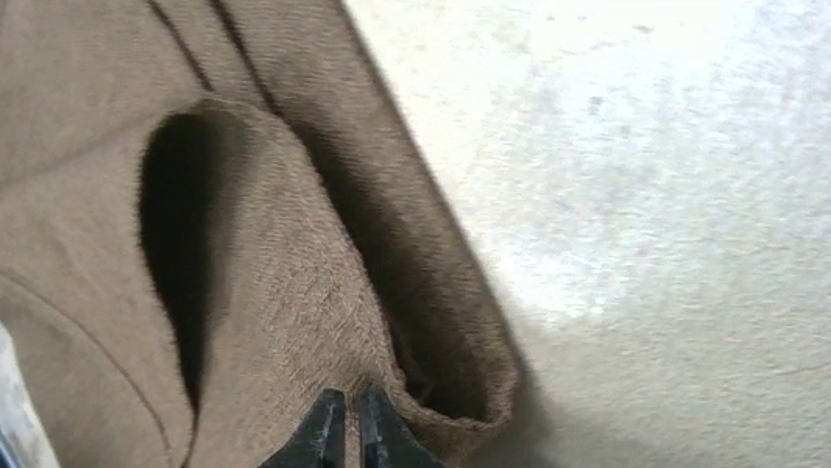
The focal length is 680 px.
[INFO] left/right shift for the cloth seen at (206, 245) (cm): left by 4.1
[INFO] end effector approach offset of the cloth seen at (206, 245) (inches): 2.2
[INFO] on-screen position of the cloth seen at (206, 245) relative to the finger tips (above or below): above
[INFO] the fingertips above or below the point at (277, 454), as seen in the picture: above
